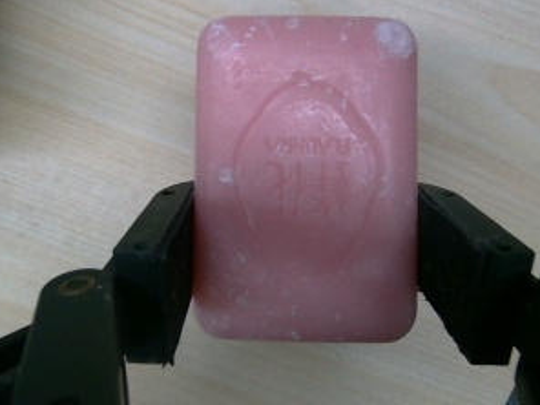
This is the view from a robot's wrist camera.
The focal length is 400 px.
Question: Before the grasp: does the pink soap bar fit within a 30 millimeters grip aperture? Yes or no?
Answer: No

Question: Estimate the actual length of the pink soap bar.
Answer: Approx. 71 millimeters

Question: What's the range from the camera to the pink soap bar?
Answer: Approx. 85 millimeters

